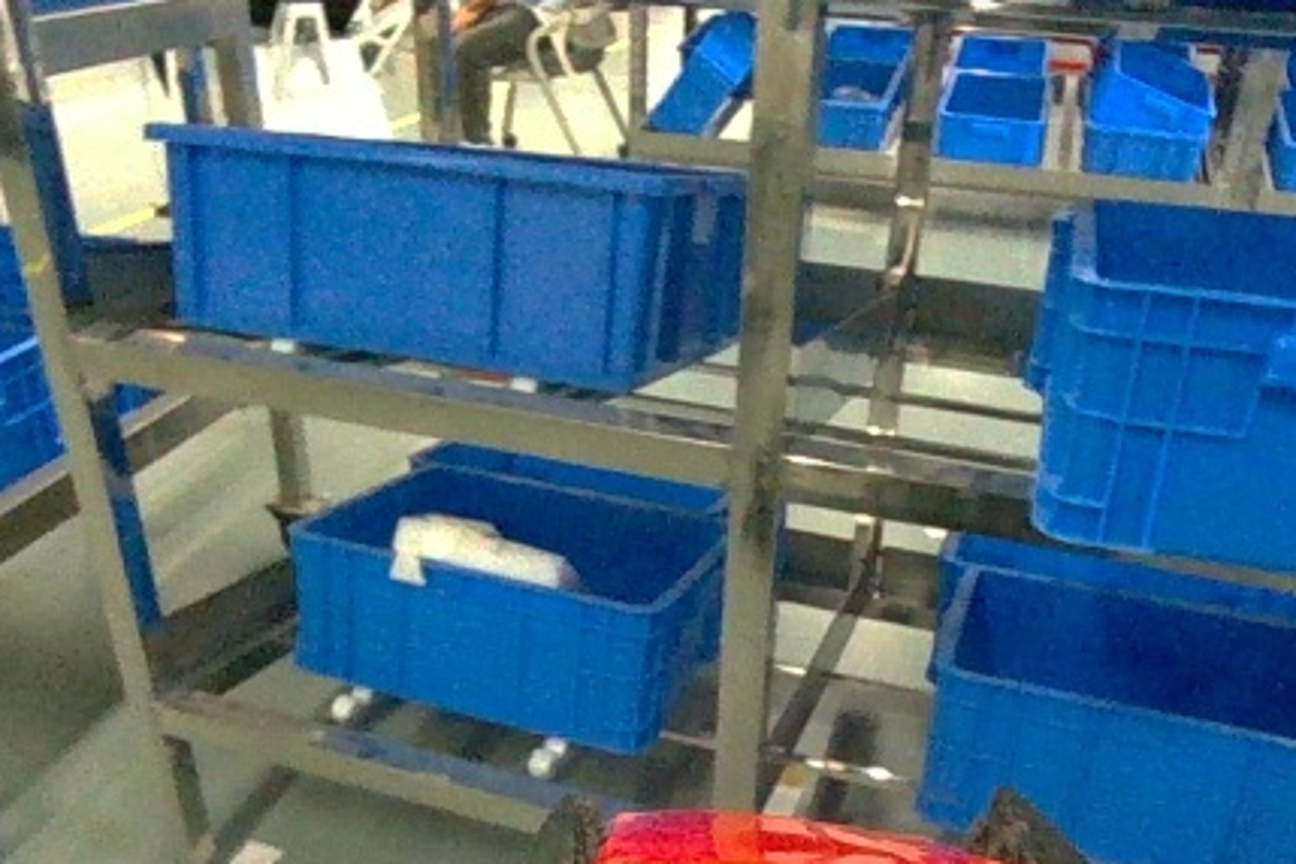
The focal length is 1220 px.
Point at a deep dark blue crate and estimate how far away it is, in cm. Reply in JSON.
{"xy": [575, 273], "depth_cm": 97.3}
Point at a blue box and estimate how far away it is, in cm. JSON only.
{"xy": [587, 666], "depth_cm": 122.5}
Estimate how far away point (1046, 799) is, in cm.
113.1
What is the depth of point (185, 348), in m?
1.072
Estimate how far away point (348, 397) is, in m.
1.015
